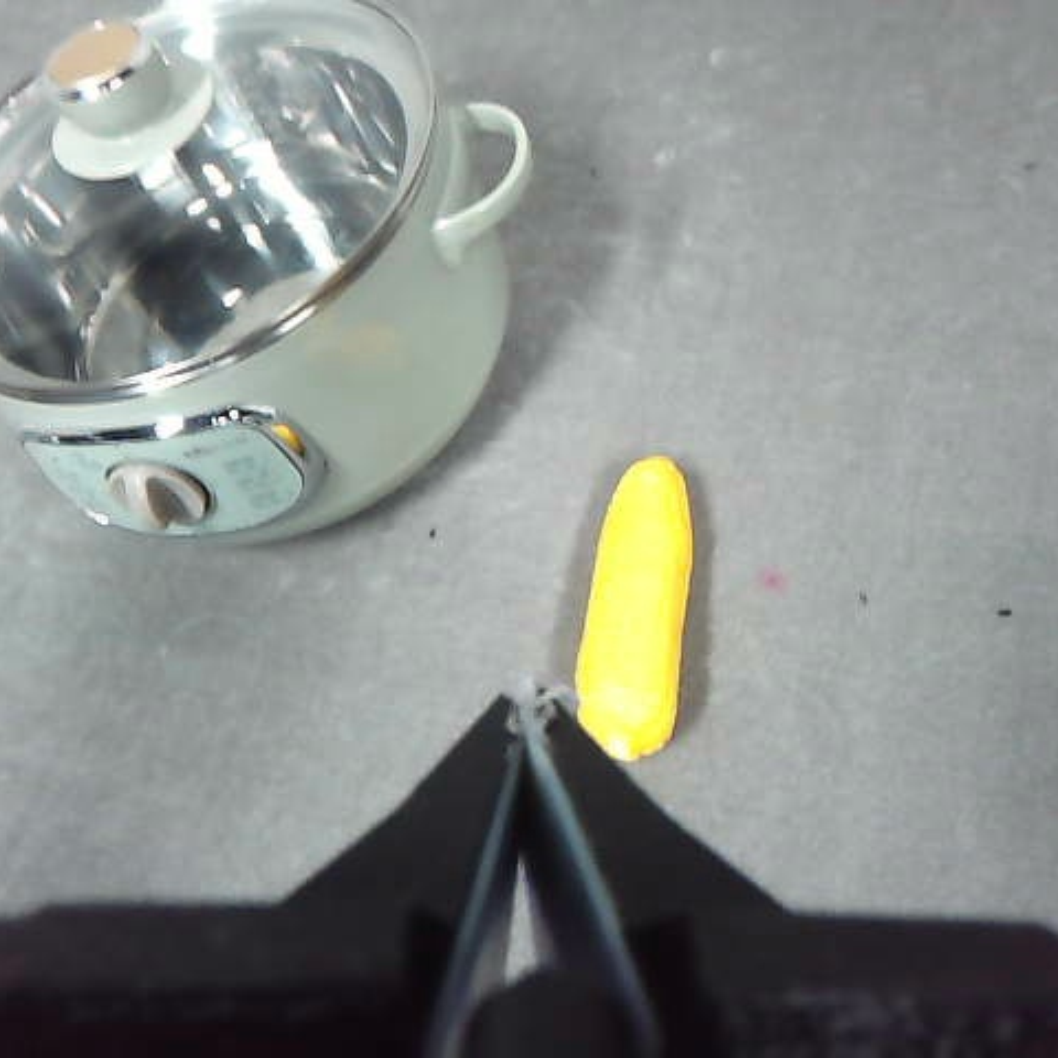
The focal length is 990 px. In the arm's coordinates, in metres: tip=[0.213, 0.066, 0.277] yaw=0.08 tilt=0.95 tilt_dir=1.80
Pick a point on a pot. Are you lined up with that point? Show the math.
Pot: pixel (287, 397)
Spot straight below the gripper: (681, 994)
Gap right in the picture ≈ -0.129 m
Gap up in the picture ≈ 0.198 m
Picture right, in the arm's axes = (cos(yaw), sin(yaw)) = (cos(0.08), sin(0.08)) = (0.997, 0.080)
Picture up, in the arm's axes = (-sin(yaw), cos(yaw)) = (-0.080, 0.997)
Move = gap right · picture right + gap up · picture up = -0.129 · (0.997, 0.080) + 0.198 · (-0.080, 0.997) = (-0.144, 0.187) m
Goal = tip + move = (0.213, 0.066) + (-0.144, 0.187) = (0.069, 0.253) m
Distance to move = √((-0.144)² + 0.187²) = 0.236 m
Lined up (within 0.02 m)? 0.236 ≥ 0.02, so no
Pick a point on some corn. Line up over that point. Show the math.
Corn: pixel (640, 602)
Spot straight below the gripper: (681, 994)
Gap right in the picture ≈ -0.003 m
Gap up in the picture ≈ 0.136 m
Picture right, in the arm's axes = (cos(yaw), sin(yaw)) = (cos(0.08), sin(0.08)) = (0.997, 0.080)
Picture up, in the arm's axes = (-sin(yaw), cos(yaw)) = (-0.080, 0.997)
Move = gap right · picture right + gap up · picture up = -0.003 · (0.997, 0.080) + 0.136 · (-0.080, 0.997) = (-0.014, 0.135) m
Goal = tip + move = (0.213, 0.066) + (-0.014, 0.135) = (0.199, 0.201) m
Distance to move = √((-0.014)² + 0.135²) = 0.136 m
Lined up before the move (within 0.02 m)? 0.136 ≥ 0.02, so no
